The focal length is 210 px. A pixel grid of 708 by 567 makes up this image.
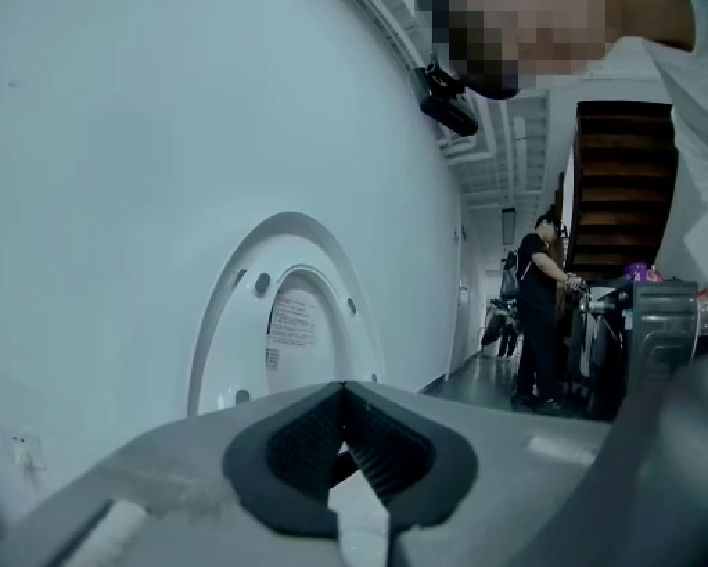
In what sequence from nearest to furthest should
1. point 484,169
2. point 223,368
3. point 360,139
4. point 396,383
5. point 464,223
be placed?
point 223,368, point 360,139, point 396,383, point 484,169, point 464,223

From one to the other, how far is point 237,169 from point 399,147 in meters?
0.966

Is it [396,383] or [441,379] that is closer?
[396,383]

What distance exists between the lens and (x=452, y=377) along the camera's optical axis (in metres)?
2.262

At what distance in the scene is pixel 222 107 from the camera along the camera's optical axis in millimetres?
311

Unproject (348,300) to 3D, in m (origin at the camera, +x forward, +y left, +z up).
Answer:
(0.471, 0.012, -0.038)

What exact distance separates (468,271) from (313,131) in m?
2.899

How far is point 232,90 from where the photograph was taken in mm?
320

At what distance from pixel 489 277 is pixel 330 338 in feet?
18.797

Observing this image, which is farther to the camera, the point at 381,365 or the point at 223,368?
the point at 381,365

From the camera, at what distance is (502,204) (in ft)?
8.352

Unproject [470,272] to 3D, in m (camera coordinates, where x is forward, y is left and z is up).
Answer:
(2.923, -1.730, 0.153)

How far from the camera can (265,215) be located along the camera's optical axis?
422mm

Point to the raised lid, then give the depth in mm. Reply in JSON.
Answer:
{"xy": [291, 333], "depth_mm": 397}

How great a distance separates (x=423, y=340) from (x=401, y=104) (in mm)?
1527

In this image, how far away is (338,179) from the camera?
2.029ft

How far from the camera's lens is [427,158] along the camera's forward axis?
1.404 m

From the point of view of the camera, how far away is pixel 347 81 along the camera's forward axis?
65.1 cm
